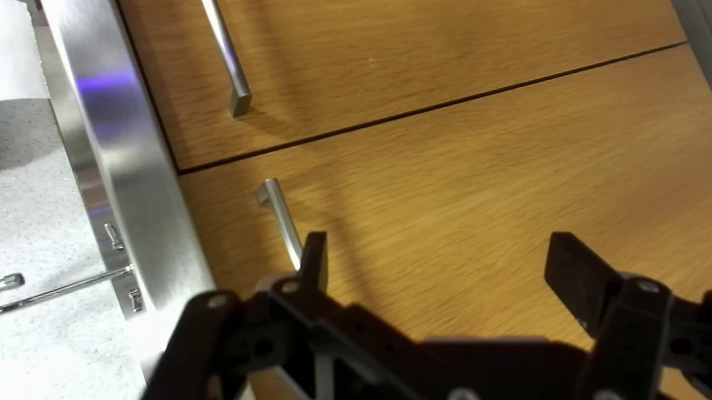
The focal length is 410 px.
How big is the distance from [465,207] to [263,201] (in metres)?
0.183

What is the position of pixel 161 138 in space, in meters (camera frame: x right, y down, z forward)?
(-0.118, -0.038, 0.244)

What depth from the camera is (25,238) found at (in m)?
0.779

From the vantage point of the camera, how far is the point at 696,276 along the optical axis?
492mm

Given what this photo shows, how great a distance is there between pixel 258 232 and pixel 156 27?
0.160m

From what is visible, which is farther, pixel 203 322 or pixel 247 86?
pixel 247 86

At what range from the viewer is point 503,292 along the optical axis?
364mm

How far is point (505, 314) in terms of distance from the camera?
0.360m

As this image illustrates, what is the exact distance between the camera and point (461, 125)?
38.7 centimetres

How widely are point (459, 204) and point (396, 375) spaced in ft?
0.995

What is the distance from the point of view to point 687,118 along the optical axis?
1.887ft

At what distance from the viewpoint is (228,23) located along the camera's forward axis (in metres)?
0.307

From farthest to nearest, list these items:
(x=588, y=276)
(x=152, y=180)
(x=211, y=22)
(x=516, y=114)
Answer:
1. (x=516, y=114)
2. (x=211, y=22)
3. (x=152, y=180)
4. (x=588, y=276)

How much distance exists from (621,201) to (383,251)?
1.041 ft

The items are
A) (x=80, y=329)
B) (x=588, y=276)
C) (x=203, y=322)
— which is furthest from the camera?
(x=80, y=329)

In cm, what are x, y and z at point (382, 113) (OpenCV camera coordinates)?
(2.0, -7.6, 35.1)

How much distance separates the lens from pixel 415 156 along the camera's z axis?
356mm

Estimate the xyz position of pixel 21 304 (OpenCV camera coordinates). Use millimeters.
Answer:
(-600, 183, 727)

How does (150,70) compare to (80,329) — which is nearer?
(150,70)

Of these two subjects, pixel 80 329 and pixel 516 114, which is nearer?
pixel 516 114

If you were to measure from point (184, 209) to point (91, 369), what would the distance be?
2.440 feet

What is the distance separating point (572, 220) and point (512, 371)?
0.386 metres

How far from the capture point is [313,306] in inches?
4.15
